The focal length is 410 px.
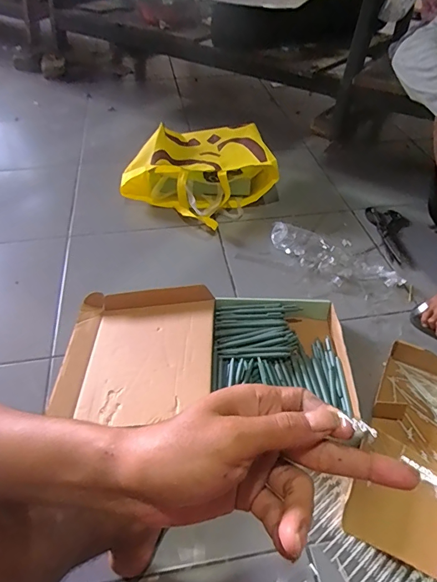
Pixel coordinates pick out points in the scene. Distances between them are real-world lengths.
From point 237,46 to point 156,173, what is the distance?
720 millimetres

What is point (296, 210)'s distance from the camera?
1.239 meters

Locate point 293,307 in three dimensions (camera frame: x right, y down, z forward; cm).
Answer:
(15.8, 3.6, 87.1)

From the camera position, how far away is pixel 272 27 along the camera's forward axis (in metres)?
1.490

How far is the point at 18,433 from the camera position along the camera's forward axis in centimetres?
26.5

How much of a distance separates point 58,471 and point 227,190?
1.015 meters

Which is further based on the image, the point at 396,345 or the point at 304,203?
the point at 304,203

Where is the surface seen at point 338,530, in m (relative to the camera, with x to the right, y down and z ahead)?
(0.179, 0.356, 0.611)

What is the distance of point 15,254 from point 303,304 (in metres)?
0.727

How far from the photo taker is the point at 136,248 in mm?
1086

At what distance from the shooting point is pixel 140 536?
1.741ft

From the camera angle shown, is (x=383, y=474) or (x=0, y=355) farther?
(x=0, y=355)

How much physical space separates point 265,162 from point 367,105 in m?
0.819

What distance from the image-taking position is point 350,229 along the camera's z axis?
1130mm

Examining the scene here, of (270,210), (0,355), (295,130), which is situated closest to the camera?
(0,355)

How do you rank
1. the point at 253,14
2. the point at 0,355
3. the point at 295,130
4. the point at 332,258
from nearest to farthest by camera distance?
the point at 0,355, the point at 332,258, the point at 253,14, the point at 295,130

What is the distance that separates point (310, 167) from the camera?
1.395 metres

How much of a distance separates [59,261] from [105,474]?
0.883 m

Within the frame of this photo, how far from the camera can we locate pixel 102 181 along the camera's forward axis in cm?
128.3

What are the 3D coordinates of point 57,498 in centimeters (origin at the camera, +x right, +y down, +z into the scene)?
(-10.0, 13.0, 25.7)

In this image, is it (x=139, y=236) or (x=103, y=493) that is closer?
(x=103, y=493)

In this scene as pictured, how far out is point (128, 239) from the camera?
1106mm

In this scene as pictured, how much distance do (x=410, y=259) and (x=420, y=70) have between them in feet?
1.528
